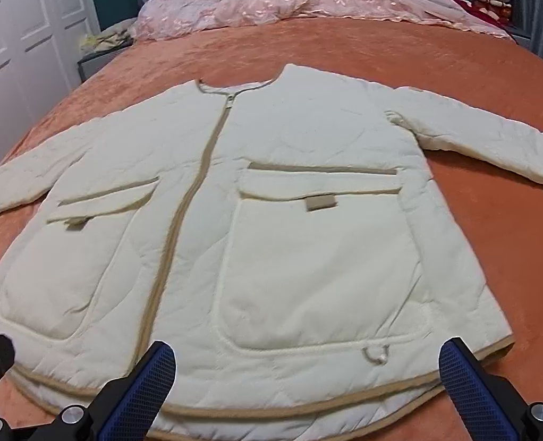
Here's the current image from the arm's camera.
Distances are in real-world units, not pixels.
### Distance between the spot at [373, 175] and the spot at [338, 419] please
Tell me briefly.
Around 22.1 cm, point to point.

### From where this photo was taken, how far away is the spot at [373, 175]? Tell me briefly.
The camera is 30.5 cm from the spot at [373, 175].

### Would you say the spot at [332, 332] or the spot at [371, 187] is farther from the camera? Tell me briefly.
Probably the spot at [371, 187].

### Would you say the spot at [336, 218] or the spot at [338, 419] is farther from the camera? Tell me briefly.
The farther one is the spot at [336, 218].

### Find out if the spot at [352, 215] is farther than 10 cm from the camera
Yes.

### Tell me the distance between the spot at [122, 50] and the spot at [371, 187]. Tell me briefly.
Straight line: 180.1 cm.

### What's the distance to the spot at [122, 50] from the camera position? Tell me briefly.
Somewhere near 152.8 cm.

